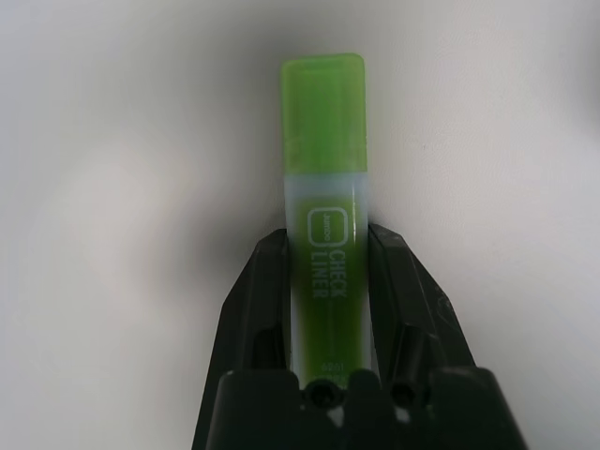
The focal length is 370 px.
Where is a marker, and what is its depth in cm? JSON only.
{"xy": [322, 86], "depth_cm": 10.1}
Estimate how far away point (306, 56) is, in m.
0.107
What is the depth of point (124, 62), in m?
0.114
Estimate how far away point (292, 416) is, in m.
0.056
